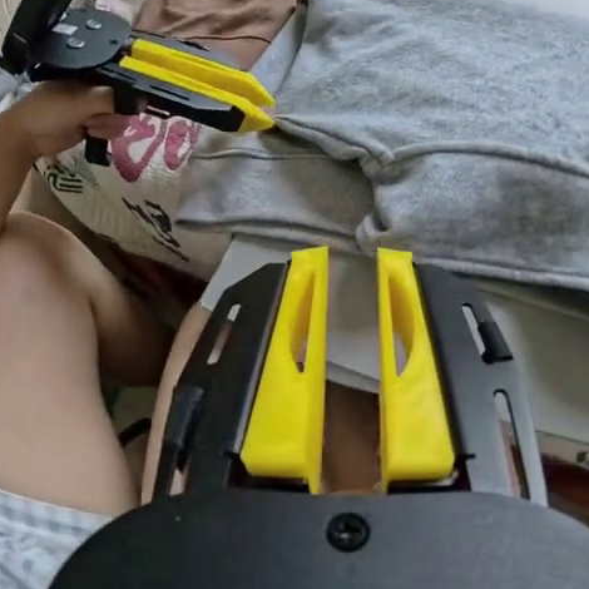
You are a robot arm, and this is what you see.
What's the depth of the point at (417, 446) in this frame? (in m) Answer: 0.062 meters, roughly.
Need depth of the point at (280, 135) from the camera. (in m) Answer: About 0.303 meters from the camera.
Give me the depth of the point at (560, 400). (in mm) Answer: About 179 millimeters.
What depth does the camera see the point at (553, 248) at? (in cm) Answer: Depth: 17.9 centimeters.
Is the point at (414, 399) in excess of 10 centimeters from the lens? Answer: No
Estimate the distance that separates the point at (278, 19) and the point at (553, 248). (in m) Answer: My estimate is 0.466 meters.
